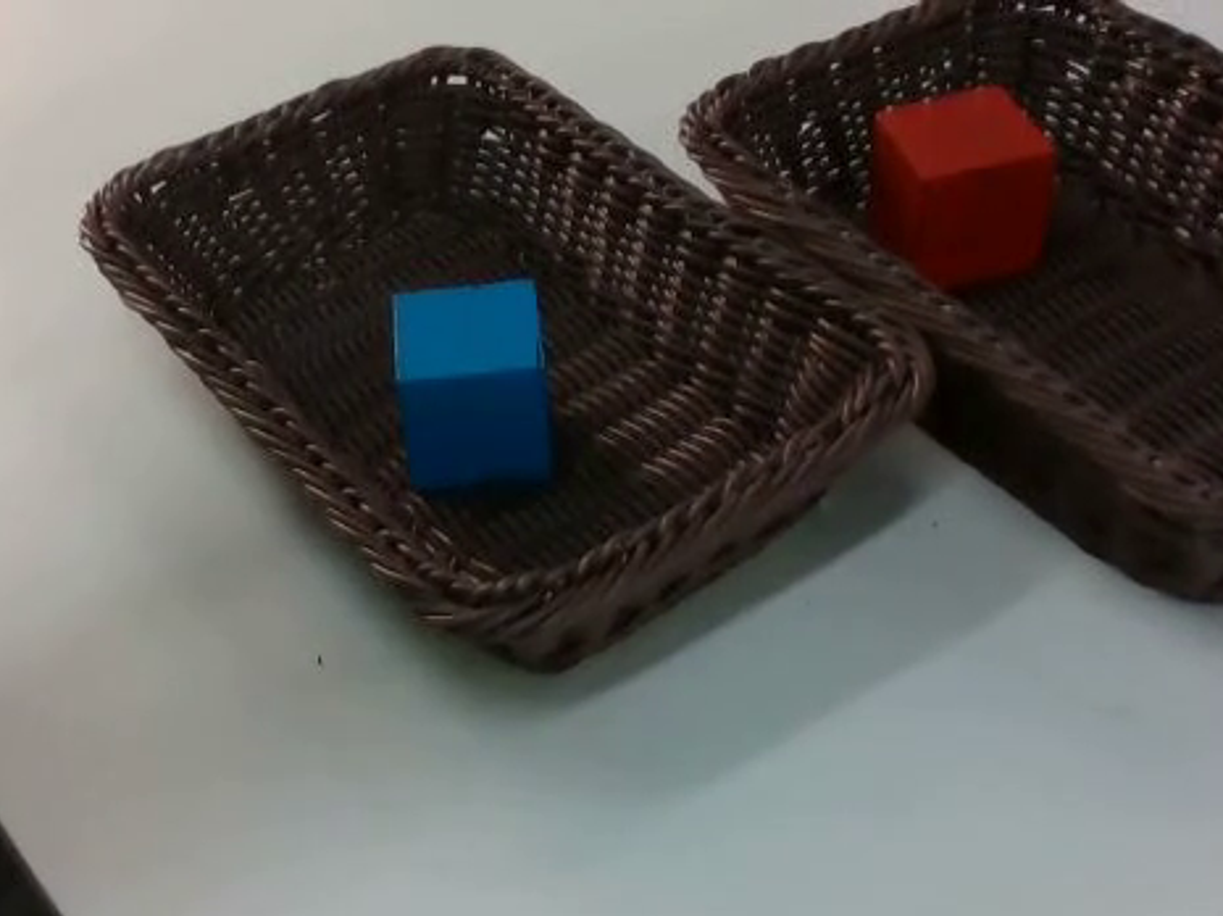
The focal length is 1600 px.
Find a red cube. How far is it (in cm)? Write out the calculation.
Position in the image: (963, 164)
Endpoints: (963, 93), (963, 285)
Size in the image = 285 − 93 = 192 px
Actual size ≈ 6.9 cm
Depth = focal length × actual size ÷ size in the image = 1600 × 6.9 ÷ 192 = 57.5 cm
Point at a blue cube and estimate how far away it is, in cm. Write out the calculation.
Position in the image: (466, 340)
Endpoints: (462, 288), (481, 484)
Size in the image = √((481 − 462)² + (484 − 288)²) = 197 px
Actual size ≈ 6.7 cm
Depth = focal length × actual size ÷ size in the image = 1600 × 6.7 ÷ 197 = 54.4 cm
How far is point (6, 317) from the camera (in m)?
0.67
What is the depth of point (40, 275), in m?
0.69
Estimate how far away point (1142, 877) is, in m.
0.45
